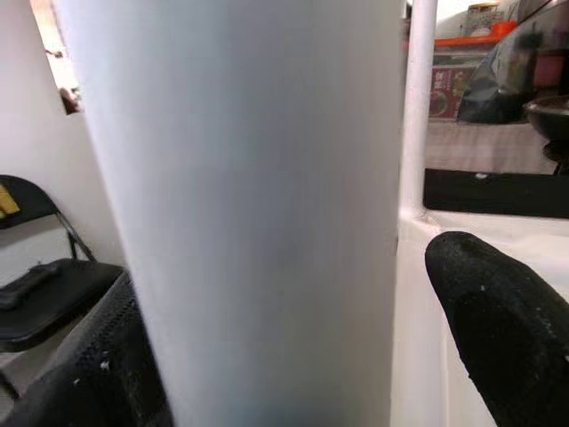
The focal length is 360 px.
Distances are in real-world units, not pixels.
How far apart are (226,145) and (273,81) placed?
0.010 meters

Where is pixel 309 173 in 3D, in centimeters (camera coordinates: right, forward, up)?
(0.4, 5.3, 0.5)

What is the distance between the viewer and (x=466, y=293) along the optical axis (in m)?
0.078

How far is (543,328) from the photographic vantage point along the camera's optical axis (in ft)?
0.196

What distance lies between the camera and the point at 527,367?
0.062m

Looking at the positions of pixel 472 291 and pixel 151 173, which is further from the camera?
pixel 472 291

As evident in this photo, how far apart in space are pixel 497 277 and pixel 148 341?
0.223 feet

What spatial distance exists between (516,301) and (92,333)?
7.5cm

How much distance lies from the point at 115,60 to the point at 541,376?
82 mm

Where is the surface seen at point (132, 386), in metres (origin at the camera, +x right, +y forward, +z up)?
(-0.027, 0.063, -0.031)

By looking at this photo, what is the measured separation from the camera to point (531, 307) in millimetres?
63

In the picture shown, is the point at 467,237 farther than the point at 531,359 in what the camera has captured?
Yes

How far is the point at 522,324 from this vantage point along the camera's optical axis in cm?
6.2

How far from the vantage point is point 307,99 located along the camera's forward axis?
0.050 meters

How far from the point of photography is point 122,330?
6.2 centimetres

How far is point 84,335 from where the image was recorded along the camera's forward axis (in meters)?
0.062

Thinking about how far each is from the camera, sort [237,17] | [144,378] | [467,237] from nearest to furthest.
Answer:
[237,17], [144,378], [467,237]
